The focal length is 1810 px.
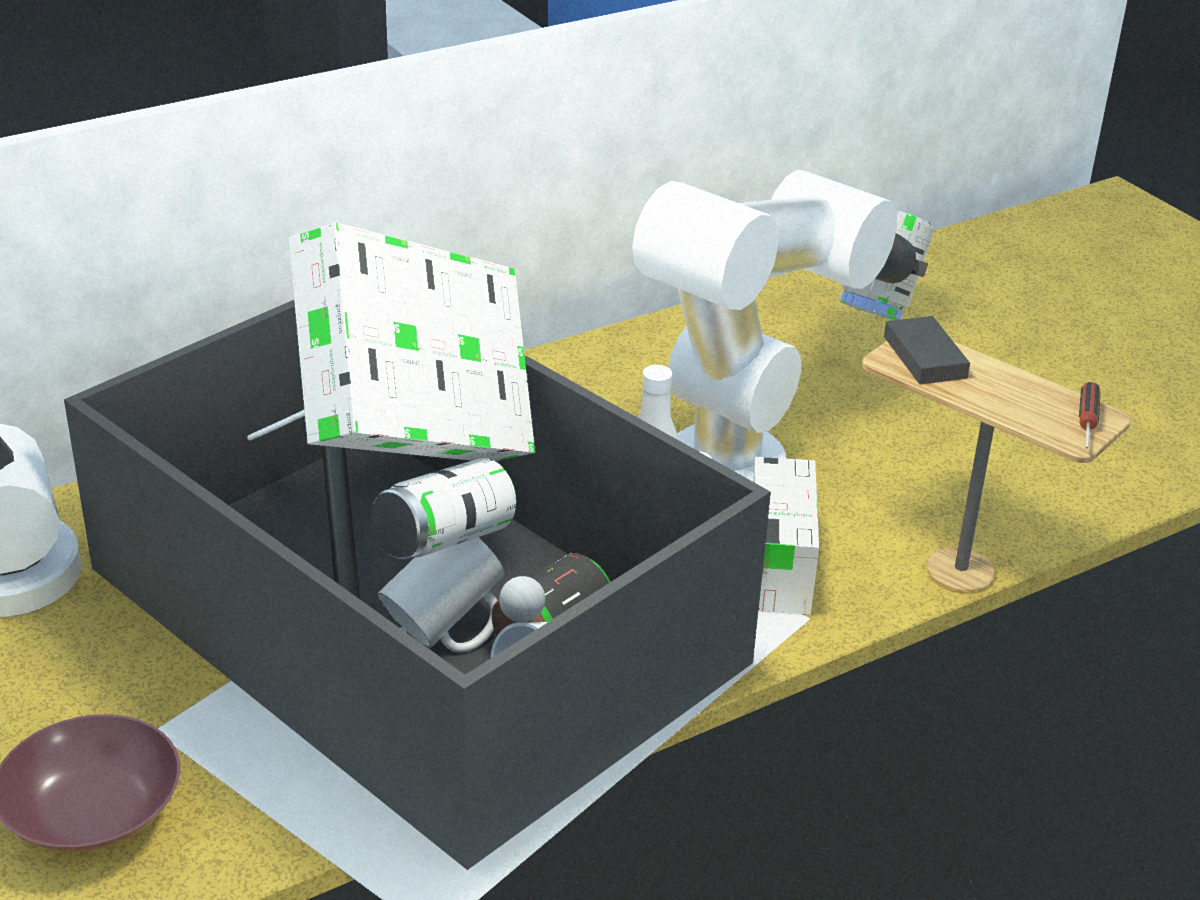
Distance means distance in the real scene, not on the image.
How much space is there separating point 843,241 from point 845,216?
2.8 cm

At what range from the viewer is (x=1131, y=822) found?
107.42 inches

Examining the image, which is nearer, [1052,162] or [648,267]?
[648,267]

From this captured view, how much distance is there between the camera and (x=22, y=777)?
167.7 centimetres

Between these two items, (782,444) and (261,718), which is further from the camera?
(782,444)

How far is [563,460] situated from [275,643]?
0.389m

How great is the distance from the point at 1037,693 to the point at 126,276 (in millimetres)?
1651

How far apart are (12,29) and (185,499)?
149.30 inches

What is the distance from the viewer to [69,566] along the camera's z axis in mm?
1918

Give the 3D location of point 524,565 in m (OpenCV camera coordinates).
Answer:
(-0.083, 0.127, 1.986)

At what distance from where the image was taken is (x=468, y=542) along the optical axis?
6.028 ft

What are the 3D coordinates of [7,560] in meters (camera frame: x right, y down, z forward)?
(-0.611, 0.114, 1.866)

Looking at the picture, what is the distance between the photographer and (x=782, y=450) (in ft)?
6.979

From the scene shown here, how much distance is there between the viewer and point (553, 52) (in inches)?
87.45

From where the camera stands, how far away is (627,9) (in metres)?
3.543

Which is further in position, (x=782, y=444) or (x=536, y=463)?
(x=782, y=444)

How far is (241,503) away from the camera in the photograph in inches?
81.20

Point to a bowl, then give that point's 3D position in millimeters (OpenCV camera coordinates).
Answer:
[87, 782], at (-481, 312, 1699)
